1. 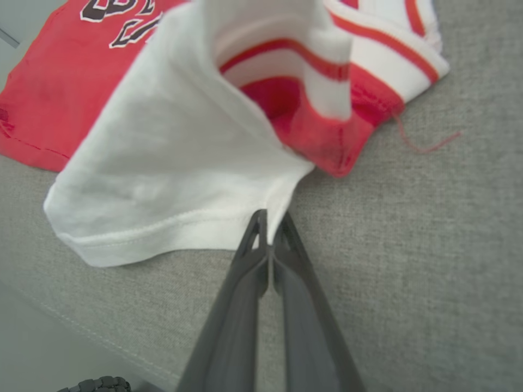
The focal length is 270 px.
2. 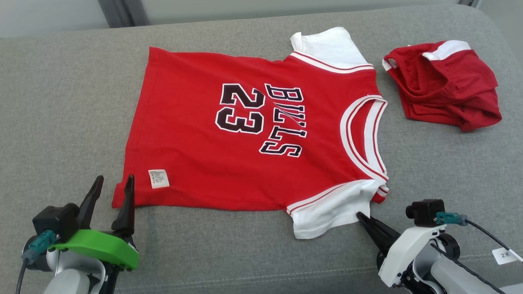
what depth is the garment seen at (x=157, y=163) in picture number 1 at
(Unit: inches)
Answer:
3.7 inches
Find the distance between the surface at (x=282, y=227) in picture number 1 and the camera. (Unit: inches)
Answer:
3.7 inches
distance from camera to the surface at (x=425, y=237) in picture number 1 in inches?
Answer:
3.1 inches
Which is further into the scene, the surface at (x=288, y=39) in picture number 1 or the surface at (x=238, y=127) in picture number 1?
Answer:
the surface at (x=238, y=127) in picture number 1
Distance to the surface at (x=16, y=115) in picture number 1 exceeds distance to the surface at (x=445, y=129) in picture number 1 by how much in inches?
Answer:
6.0 inches
